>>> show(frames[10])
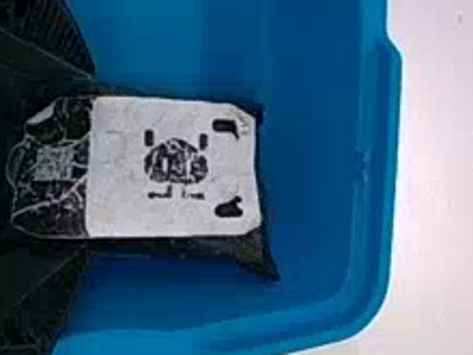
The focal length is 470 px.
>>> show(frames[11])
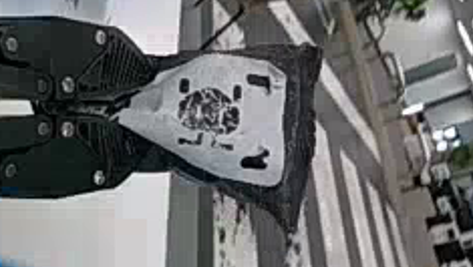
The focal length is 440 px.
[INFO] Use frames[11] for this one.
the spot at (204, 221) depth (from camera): 201.3 cm
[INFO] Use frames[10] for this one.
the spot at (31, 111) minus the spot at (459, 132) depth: -12.0 cm
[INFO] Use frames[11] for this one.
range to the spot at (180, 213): 187.8 cm
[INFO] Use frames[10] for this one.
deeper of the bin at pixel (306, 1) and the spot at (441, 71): The spot at (441, 71)
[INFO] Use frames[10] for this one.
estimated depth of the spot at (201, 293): 19.4 cm
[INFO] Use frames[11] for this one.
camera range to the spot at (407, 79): 722.4 cm
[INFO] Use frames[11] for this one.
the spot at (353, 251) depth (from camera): 386.3 cm
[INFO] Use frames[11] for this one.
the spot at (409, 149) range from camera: 704.0 cm
